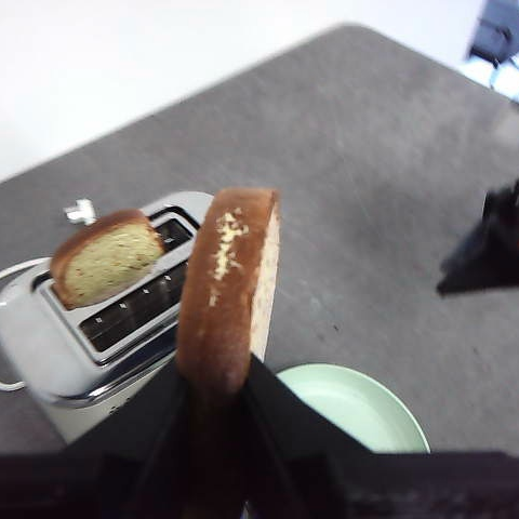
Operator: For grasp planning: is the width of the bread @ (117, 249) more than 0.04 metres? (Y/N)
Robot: Y
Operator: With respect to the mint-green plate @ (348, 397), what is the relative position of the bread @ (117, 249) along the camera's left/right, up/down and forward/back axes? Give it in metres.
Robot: 0.237 metres left; 0.163 metres up; 0.106 metres back
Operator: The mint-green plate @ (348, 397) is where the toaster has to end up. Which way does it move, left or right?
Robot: right
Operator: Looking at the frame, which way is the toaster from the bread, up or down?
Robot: down
